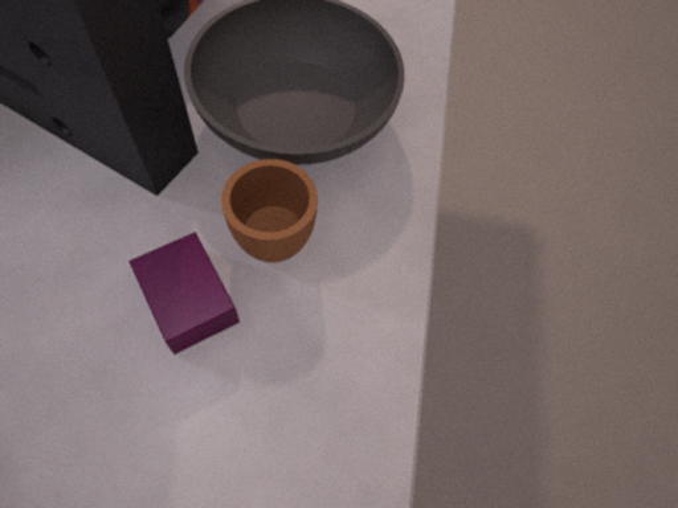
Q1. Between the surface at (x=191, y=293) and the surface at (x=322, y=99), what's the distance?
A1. approx. 0.17 m

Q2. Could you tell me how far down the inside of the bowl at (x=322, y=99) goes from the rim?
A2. approx. 0.03 m

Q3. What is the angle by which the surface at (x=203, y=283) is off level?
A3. approx. 0°

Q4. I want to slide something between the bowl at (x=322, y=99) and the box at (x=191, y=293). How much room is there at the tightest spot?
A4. approx. 0.05 m

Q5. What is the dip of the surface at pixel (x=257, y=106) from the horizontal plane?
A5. approx. 0°

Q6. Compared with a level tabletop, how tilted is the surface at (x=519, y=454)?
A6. approx. 0°

